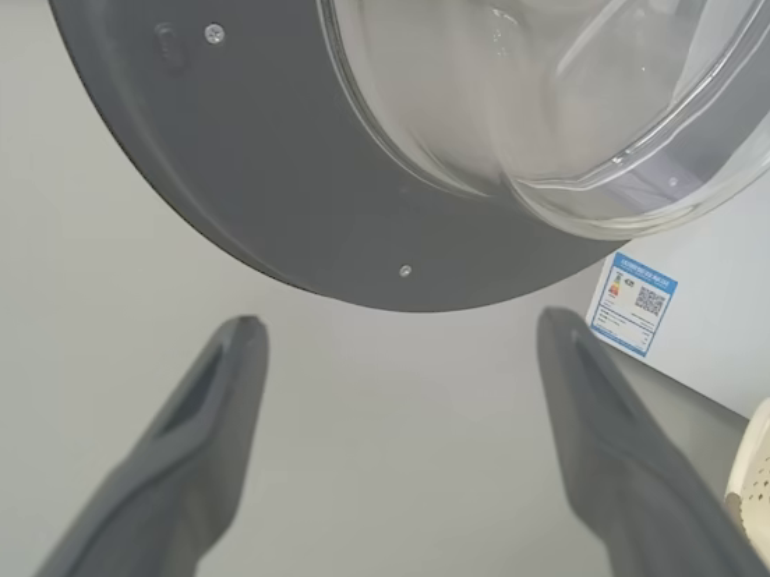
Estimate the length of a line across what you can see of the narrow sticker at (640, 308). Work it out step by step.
True size ≈ 6.2 cm
Endpoints: (602, 290), (662, 319)
Size in the image = √((662 − 602)² + (319 − 290)²) = 67 px
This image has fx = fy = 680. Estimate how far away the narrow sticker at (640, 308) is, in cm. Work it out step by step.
Depth = focal length × true size ÷ size in the image = 680 × 6.2 ÷ 67 = 62.9 cm
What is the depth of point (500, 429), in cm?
63.2
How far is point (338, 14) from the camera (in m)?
0.253
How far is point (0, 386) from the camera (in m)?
0.608
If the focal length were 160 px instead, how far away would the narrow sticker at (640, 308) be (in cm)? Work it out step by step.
Depth = focal length × true size ÷ size in the image = 160 × 6.2 ÷ 67 = 14.8 cm
